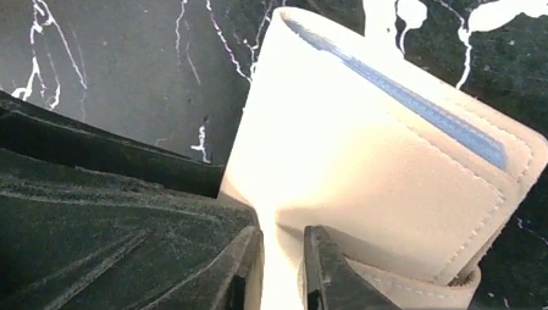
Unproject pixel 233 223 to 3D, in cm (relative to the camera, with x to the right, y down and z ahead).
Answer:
(-1.1, 2.0, 15.3)

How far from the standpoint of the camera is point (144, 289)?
0.470 ft

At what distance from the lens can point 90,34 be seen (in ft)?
0.668

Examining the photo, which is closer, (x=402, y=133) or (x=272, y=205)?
(x=402, y=133)

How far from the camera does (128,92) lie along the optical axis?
0.204 meters

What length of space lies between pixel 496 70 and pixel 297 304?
9.4 centimetres

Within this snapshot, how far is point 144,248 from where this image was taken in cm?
14.1

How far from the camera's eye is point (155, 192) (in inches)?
5.57

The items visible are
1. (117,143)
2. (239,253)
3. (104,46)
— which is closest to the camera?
(239,253)

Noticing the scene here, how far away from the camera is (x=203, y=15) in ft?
0.549

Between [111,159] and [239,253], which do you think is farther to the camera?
[111,159]

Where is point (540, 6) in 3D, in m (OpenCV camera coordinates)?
(0.057, -0.032, 0.110)

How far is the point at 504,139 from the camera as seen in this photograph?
12.0cm

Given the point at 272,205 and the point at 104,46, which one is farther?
the point at 104,46

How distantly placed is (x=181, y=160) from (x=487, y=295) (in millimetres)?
101

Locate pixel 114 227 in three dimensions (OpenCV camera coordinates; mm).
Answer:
(-40, 18, 134)

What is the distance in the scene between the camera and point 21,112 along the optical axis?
146mm

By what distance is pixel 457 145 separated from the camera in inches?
5.00

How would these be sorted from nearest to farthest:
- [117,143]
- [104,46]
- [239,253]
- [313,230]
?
[239,253], [313,230], [117,143], [104,46]

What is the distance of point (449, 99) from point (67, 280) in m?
0.103

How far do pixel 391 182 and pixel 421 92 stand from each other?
0.025 meters

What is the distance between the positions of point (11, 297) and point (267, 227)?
2.72 inches

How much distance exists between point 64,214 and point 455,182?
95 millimetres
